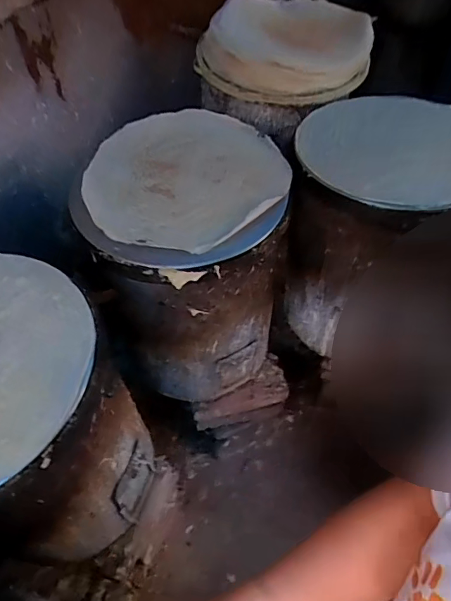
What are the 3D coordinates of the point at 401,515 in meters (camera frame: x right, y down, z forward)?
(0.139, 0.171, 0.368)

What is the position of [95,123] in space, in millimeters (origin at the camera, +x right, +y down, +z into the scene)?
(-364, -493, 1305)

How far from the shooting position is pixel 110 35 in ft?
4.115

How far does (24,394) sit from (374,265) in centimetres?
65.4

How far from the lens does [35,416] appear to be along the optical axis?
0.549 metres

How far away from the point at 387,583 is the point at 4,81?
1129mm

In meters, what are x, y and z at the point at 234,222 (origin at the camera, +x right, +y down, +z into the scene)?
(0.014, -0.128, 0.772)

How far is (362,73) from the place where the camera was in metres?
1.077

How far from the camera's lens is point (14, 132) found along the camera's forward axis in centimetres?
106.3

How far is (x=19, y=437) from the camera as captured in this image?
533 millimetres

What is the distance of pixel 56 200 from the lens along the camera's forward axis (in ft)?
3.973

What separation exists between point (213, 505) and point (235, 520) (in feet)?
0.240

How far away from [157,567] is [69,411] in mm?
869

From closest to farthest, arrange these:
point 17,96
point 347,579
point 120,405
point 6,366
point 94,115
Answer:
point 347,579 < point 6,366 < point 120,405 < point 17,96 < point 94,115

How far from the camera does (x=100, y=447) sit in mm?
685

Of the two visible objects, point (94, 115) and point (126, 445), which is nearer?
point (126, 445)

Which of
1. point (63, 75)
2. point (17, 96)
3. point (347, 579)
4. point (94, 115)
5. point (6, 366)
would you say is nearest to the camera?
point (347, 579)

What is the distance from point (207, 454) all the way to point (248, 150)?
923 millimetres

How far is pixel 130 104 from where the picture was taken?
1.366m

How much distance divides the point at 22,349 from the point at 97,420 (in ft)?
0.490

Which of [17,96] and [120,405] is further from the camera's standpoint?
[17,96]

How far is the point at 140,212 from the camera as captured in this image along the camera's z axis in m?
0.790

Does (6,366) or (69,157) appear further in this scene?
(69,157)
